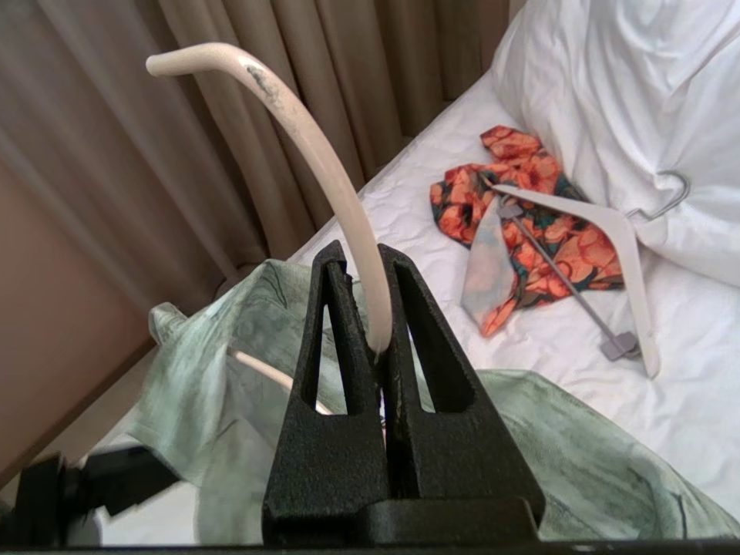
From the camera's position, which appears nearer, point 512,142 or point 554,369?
point 554,369

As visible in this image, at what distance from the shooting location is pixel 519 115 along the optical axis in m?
1.102

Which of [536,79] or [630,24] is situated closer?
[630,24]

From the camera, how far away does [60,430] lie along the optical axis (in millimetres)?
1635

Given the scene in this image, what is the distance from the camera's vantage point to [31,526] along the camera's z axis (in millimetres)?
320

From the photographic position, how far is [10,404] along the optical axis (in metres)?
1.466

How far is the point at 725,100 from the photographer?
28.75 inches

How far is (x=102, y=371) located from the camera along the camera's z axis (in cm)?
167.7

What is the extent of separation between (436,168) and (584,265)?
40.0cm

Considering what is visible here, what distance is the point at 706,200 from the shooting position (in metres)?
0.774

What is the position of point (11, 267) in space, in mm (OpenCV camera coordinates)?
(-1035, -30, 1330)

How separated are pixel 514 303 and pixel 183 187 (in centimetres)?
117.4

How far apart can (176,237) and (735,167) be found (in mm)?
1505

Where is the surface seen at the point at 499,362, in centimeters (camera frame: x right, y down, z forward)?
(20.5, 13.7, 81.2)

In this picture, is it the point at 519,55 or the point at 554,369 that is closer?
the point at 554,369

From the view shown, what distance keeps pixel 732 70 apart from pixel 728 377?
16.73 inches

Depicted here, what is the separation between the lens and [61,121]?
1.259m

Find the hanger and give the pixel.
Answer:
[326, 170]
